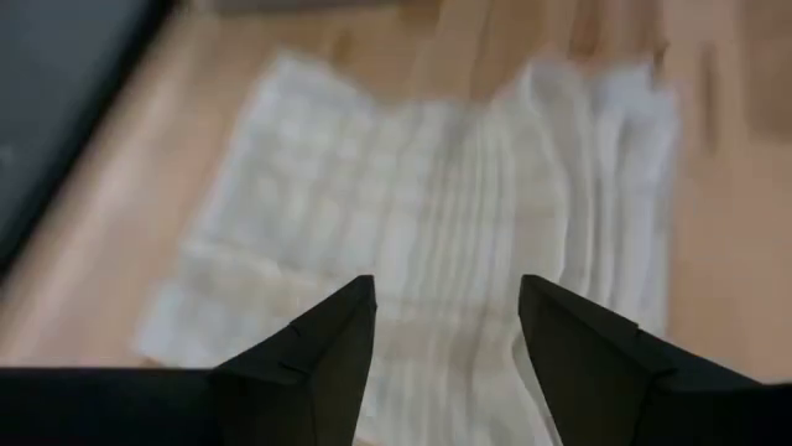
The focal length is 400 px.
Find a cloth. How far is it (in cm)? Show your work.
Position in the image: (443, 196)
Endpoints: (184, 242), (664, 262)
Apparent size = √((664 - 184)² + (262 - 242)²) = 480 px
Physical size ≈ 31.1 cm
Depth = focal length · physical size / apparent size = 400 · 31.1 / 480 = 25.9 cm
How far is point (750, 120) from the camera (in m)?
0.254
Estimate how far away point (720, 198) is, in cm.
23.8
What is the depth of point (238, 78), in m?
0.344
